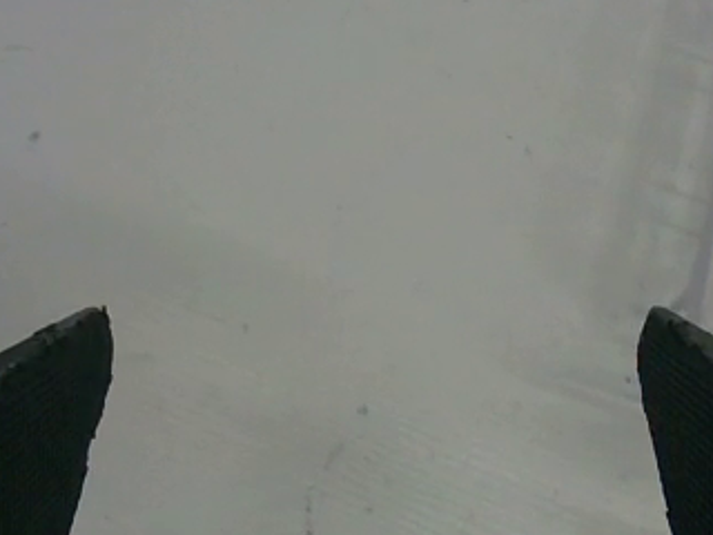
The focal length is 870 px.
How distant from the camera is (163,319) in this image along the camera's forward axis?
375mm

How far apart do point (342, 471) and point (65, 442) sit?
0.243 meters

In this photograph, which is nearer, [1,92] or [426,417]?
[426,417]

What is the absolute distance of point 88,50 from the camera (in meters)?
0.418

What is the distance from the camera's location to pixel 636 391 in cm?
38.2

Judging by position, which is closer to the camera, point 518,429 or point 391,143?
point 518,429

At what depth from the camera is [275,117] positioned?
41.5 cm

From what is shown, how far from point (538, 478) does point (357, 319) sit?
4.01 inches

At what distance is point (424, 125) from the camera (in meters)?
0.422

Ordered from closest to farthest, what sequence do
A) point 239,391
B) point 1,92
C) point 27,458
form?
point 27,458, point 239,391, point 1,92

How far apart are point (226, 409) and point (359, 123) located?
0.149 metres

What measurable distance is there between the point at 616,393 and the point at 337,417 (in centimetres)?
12.4

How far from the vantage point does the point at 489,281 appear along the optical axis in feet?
1.295

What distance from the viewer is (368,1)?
1.459 feet

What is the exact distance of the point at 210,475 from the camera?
0.354 metres

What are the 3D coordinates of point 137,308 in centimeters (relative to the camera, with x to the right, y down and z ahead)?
(-9.2, 1.7, 37.5)

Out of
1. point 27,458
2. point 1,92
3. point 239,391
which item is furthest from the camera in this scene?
point 1,92

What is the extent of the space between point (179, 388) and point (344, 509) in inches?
3.29

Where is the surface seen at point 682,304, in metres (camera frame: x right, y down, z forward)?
(0.152, 0.017, 0.396)

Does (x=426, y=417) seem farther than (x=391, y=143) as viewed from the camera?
No

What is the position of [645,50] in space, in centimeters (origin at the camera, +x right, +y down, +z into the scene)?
(15.5, -11.6, 45.2)

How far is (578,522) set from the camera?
36.0 cm

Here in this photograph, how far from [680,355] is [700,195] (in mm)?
331
